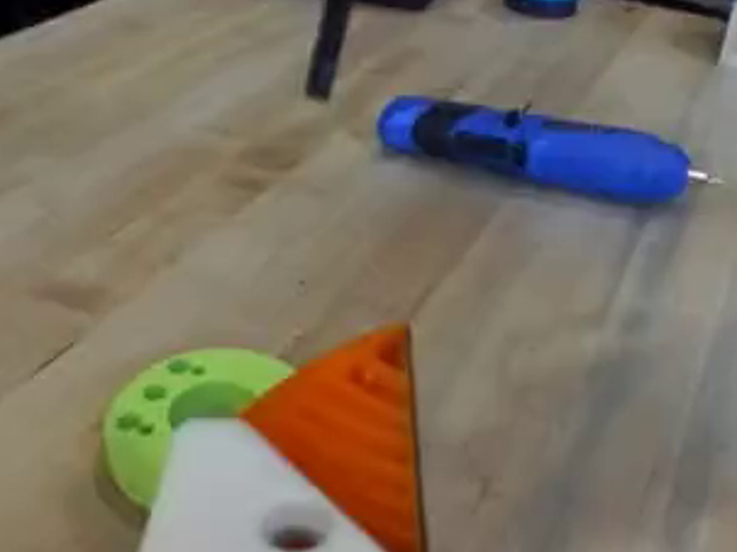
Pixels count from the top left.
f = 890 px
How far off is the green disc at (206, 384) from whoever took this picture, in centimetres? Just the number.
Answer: 38.4
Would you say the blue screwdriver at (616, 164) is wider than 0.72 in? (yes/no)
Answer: Yes
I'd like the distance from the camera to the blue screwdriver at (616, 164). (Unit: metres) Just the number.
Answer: 0.559
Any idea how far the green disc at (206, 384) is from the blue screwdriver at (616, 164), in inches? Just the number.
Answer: 11.9
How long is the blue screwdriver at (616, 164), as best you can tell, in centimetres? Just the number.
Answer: 23.9
